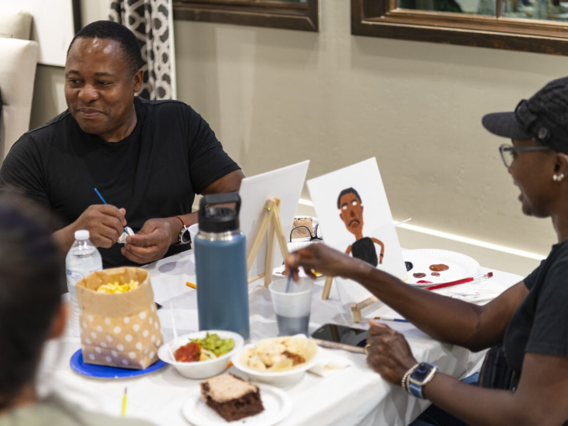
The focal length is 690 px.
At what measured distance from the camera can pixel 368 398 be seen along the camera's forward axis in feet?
4.42

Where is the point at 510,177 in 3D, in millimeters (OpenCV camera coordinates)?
(978, -151, 2991)

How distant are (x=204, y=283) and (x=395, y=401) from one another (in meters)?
0.46

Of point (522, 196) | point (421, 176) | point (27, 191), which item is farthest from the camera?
point (421, 176)

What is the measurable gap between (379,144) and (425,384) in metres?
2.19

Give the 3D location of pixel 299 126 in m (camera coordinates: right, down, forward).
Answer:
(0.08, -0.46, 3.71)

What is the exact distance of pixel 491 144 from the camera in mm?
3030

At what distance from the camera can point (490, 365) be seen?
150 cm

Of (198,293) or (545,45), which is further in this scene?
(545,45)

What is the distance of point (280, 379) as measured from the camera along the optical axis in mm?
1304

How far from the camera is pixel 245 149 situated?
3995 millimetres

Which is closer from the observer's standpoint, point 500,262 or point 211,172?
point 211,172

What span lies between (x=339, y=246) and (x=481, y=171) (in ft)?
5.46

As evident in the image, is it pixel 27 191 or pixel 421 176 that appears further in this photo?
pixel 421 176

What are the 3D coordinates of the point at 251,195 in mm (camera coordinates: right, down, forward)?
(-78, -42, 1651)

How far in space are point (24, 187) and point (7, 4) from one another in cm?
287

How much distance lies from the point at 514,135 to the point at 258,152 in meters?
2.64

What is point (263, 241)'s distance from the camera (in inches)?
69.7

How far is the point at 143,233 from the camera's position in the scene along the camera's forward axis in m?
1.99

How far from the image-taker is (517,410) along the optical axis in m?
1.27

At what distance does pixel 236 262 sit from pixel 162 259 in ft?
2.09

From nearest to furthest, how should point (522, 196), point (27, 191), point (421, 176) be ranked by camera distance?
point (522, 196) < point (27, 191) < point (421, 176)

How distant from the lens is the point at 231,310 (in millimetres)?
1434
